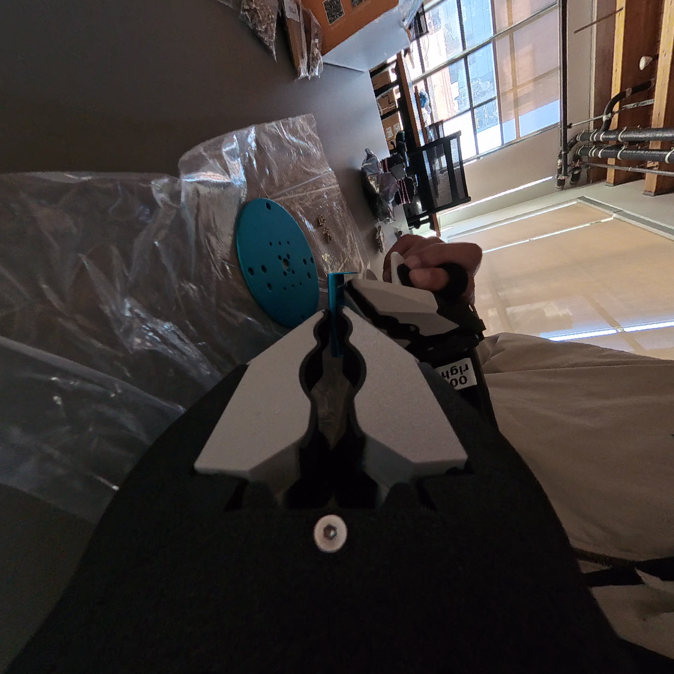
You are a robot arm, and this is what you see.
Quick one: depth of the blue perforated metal U-bracket located at 335,291?

15.0 cm

What depth would a depth sensor at the camera report for the point at 584,90?

439.7 cm

Estimate depth: the blue perforated round plate located at 277,266.

16.8 cm

For the point at 622,162 and the point at 226,202, how much farther from the camera is the first?

381.1 cm

Which of the point at 443,25 and the point at 623,517 is the camera farther from?

the point at 443,25

